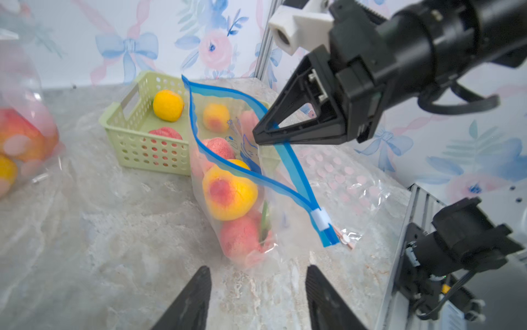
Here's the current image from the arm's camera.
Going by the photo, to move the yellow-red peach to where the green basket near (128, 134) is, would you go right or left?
left
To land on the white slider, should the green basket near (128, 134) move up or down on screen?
down
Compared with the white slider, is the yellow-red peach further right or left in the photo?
left
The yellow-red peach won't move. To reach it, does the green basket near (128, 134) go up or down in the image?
down
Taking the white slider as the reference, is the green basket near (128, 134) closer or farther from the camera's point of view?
farther
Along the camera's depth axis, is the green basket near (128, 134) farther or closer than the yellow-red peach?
farther
